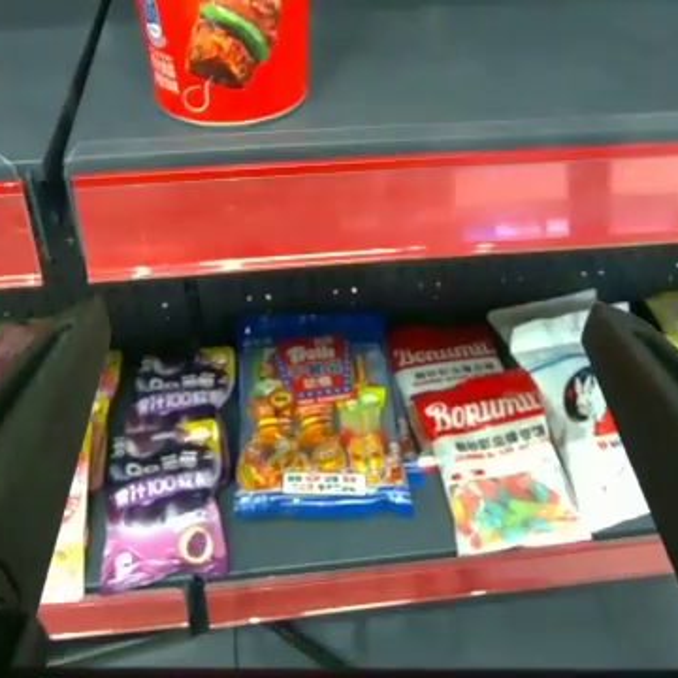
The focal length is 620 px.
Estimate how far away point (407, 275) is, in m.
0.695
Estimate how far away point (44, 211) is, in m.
0.264
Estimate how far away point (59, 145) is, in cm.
27.0
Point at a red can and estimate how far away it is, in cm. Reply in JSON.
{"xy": [226, 46], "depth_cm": 24.6}
